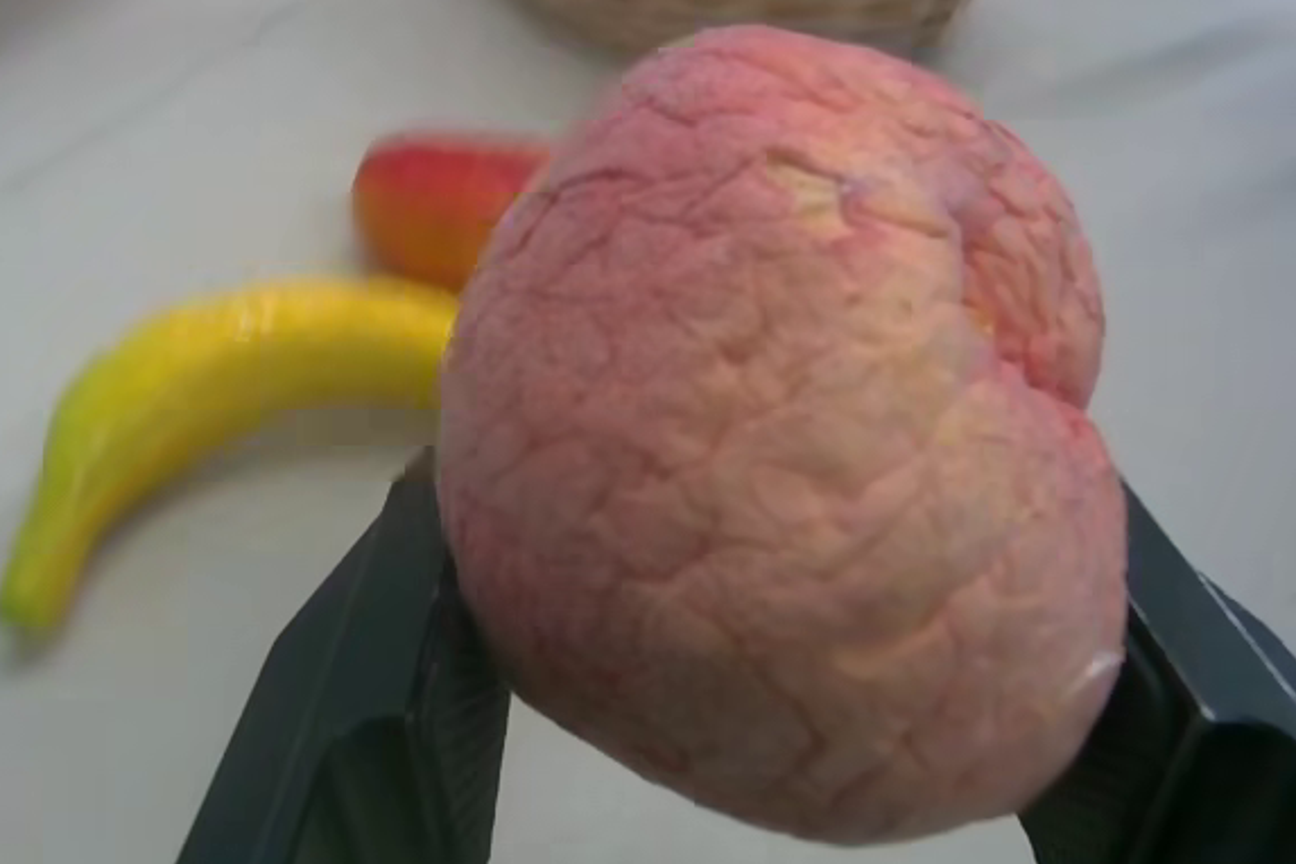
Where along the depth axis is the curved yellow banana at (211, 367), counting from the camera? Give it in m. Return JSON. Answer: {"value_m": 0.192}
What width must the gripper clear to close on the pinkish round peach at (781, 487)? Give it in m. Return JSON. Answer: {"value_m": 0.050}
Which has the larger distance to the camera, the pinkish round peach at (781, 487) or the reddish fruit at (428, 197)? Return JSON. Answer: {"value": "reddish fruit"}
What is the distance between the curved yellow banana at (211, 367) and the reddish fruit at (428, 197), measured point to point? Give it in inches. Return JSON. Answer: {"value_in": 2.5}
